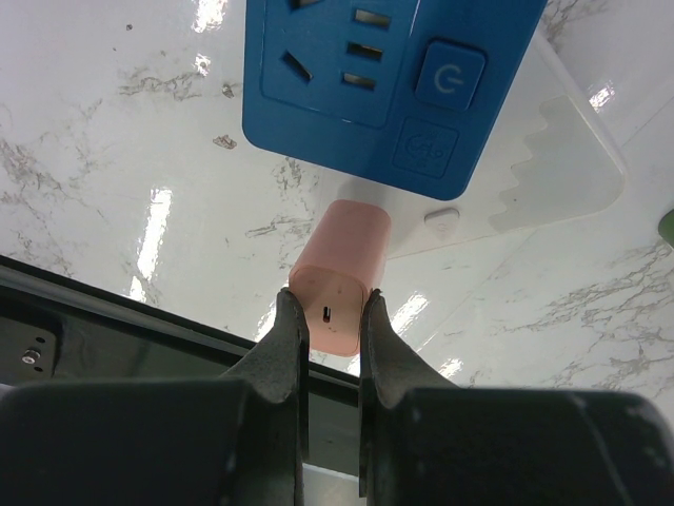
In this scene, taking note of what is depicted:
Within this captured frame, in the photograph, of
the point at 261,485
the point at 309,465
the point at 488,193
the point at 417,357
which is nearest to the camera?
the point at 261,485

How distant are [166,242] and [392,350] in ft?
0.618

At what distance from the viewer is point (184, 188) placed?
0.710ft

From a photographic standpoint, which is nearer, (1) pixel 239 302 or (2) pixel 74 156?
(2) pixel 74 156

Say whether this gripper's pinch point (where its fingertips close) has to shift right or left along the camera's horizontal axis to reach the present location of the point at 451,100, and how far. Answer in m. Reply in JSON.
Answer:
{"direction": "right", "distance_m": 0.025}

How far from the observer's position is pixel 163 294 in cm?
27.0

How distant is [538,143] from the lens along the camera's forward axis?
5.78 inches

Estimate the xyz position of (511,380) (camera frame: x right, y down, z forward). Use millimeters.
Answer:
(129, 96, 316)

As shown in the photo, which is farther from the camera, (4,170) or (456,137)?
(4,170)

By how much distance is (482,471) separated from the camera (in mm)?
36

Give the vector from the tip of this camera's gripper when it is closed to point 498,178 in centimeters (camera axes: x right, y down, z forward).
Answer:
(6.1, -4.8, 0.9)

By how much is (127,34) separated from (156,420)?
0.604 feet

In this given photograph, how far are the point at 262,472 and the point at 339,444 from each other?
0.345 metres

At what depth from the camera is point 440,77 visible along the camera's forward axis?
86mm

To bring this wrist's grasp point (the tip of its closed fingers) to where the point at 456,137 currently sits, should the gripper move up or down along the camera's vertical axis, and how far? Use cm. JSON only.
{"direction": "up", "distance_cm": 4.5}

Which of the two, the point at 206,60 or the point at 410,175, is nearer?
the point at 410,175

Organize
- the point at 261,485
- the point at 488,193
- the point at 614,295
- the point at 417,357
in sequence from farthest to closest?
the point at 614,295 → the point at 488,193 → the point at 417,357 → the point at 261,485

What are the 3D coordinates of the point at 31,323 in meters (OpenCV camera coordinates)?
(-0.214, 0.047, 0.280)

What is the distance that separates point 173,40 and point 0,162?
0.121m

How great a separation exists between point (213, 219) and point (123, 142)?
0.188 feet

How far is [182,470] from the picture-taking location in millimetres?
42

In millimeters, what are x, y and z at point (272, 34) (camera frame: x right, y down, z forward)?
(-15, -48, 89)

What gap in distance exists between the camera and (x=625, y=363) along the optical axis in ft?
0.977

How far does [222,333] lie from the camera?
0.962 ft

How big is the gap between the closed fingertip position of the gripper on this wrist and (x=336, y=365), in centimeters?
17.6

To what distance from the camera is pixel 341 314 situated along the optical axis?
5.40 inches

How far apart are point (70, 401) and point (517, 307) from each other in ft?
0.878
